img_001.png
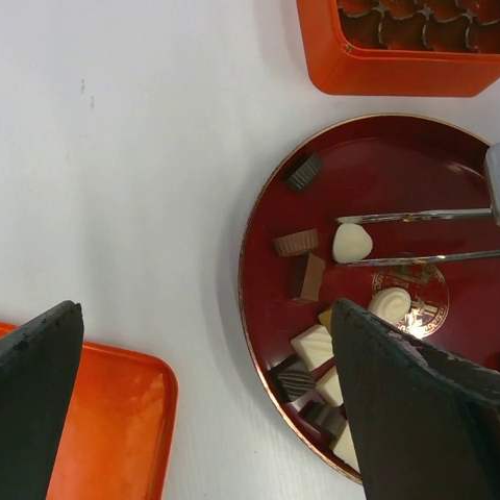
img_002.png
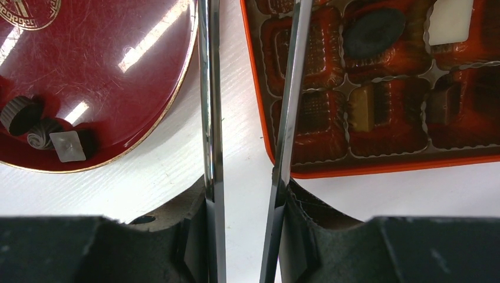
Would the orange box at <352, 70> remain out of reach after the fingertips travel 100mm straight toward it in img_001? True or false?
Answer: true
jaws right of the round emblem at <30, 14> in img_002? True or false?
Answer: true
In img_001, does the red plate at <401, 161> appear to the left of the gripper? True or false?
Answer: false
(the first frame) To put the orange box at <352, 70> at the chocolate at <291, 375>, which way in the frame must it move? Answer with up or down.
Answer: down
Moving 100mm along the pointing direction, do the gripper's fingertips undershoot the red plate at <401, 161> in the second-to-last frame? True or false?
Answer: true
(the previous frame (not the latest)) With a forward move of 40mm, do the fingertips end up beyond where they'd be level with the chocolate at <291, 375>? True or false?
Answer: false
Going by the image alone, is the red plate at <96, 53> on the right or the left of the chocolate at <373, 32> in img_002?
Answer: left
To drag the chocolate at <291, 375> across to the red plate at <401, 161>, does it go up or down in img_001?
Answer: up
